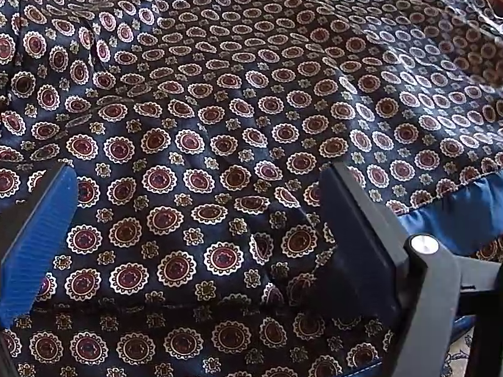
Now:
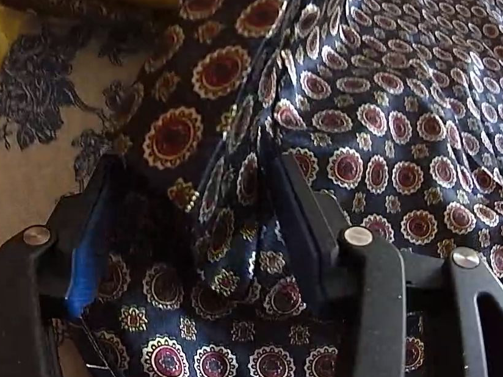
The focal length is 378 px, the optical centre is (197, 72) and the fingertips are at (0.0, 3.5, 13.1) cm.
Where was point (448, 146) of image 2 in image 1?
[172, 154]
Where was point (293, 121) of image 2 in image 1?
[11, 157]
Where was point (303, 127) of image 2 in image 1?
[19, 160]
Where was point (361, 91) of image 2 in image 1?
[79, 124]
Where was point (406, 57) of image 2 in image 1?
[158, 81]
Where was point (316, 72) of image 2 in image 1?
[53, 120]
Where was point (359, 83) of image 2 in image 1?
[84, 118]
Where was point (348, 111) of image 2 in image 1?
[60, 142]
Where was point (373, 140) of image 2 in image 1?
[76, 164]
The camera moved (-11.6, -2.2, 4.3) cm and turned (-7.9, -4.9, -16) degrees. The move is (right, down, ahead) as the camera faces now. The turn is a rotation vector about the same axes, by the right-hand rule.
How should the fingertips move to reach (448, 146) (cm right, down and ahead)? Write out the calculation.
In image 1: (172, 154)
Lens distortion: too large to triangulate
Estimated depth ~ 14.3 cm
Right of the camera ~ 11.5 cm
Down from the camera ~ 3.4 cm
From the fingertips = (right, down, depth) - fingertips = (11.5, 3.4, 14.3) - (0.0, 3.5, 13.1) = (11.5, -0.1, 1.2) cm
Would the fingertips close on that exact spot? no
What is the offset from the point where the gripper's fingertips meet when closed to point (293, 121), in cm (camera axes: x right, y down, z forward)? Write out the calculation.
In image 1: (11, 157)
Lens distortion: too large to triangulate
Estimated depth ~ 14.2 cm
Right of the camera = (x - centre x) * depth / focal length = (293 - 197) * 14.2 / 378 = 3.6 cm
Down from the camera = (y - centre y) * depth / focal length = (121 - 72) * 14.2 / 378 = 1.8 cm
From the fingertips = (right, down, depth) - fingertips = (3.6, 1.8, 14.2) - (0.0, 3.5, 13.1) = (3.6, -1.7, 1.1) cm
Would the fingertips close on that exact spot? maybe
